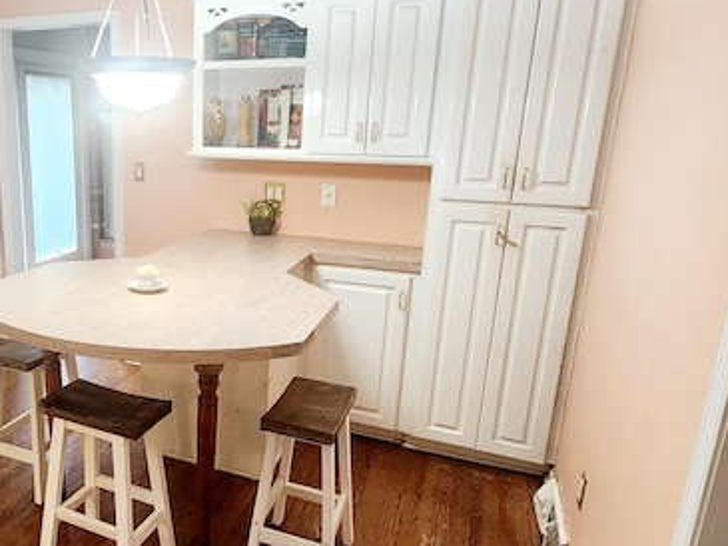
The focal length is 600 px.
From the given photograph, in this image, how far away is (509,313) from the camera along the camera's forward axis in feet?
8.83

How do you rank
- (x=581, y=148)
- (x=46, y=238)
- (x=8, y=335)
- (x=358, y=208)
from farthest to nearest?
(x=46, y=238) > (x=358, y=208) > (x=581, y=148) > (x=8, y=335)

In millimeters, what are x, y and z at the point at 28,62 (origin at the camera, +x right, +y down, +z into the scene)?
(-2684, -1700, 4474)

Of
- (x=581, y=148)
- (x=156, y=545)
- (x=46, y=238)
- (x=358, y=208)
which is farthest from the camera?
(x=46, y=238)

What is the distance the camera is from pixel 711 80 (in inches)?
58.5

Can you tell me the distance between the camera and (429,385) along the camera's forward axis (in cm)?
282

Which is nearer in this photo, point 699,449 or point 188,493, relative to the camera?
point 699,449

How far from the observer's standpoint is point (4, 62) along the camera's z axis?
351 centimetres

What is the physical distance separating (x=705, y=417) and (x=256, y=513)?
1281 millimetres

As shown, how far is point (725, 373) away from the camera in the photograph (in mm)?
1095

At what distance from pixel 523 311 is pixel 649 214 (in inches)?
35.6

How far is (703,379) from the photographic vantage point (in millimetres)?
1235

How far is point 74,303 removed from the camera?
70.0 inches

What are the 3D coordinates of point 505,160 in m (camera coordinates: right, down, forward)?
(0.55, -0.45, 2.57)

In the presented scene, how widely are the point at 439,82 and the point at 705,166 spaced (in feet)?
4.87

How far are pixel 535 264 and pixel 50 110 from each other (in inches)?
171

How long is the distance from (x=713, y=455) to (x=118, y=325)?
4.53ft

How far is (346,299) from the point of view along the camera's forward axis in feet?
9.30

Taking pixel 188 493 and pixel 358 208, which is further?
pixel 358 208

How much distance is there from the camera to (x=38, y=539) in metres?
1.98

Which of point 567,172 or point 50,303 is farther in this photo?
point 567,172

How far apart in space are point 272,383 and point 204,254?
70 centimetres

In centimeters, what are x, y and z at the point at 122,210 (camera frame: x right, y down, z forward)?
(-149, -39, 352)
